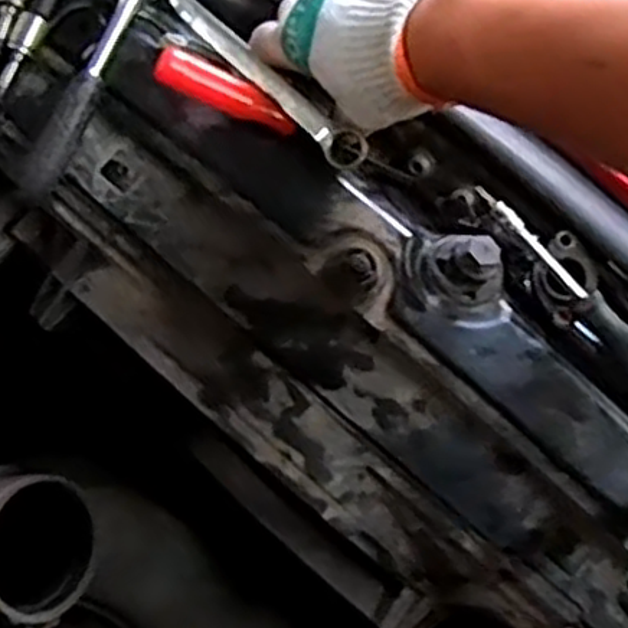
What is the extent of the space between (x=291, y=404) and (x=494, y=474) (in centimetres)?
12.9

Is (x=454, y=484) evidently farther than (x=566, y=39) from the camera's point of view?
Yes

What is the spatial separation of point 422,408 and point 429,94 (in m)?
0.197

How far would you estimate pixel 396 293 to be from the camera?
54.9 centimetres

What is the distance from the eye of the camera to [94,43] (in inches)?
22.00

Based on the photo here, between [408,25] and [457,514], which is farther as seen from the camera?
[457,514]

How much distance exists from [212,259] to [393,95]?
0.524 feet

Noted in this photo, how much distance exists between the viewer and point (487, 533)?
1.831 feet

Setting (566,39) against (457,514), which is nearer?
(566,39)

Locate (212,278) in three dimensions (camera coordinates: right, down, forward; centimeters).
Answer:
(-6.4, -2.2, 57.0)

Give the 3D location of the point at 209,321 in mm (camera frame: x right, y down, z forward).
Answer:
(-66, 5, 576)

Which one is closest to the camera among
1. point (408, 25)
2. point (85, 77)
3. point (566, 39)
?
point (566, 39)

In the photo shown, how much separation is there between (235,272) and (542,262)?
187 mm

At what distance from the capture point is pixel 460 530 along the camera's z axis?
56.5cm

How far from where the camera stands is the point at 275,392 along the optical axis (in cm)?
56.5

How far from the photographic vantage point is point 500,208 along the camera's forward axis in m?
0.545

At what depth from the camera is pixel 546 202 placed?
572mm

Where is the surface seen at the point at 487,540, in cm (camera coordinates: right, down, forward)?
(10.3, 13.5, 55.8)

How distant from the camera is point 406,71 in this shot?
18.23 inches

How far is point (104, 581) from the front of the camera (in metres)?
0.691

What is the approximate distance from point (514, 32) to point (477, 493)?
283 mm

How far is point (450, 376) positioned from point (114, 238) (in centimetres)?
23.0

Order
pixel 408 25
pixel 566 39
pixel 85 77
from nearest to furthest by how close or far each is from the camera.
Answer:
pixel 566 39, pixel 408 25, pixel 85 77
